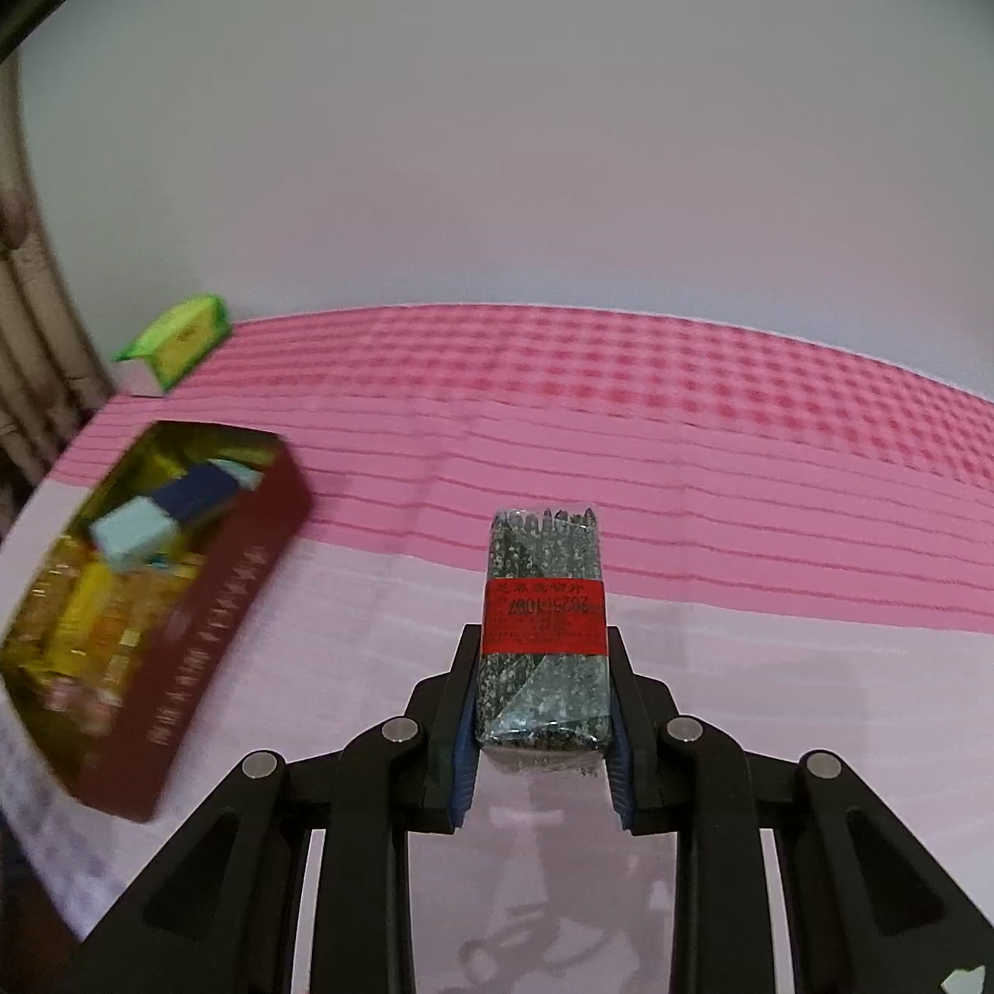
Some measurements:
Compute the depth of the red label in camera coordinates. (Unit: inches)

3.8

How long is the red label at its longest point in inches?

1.0

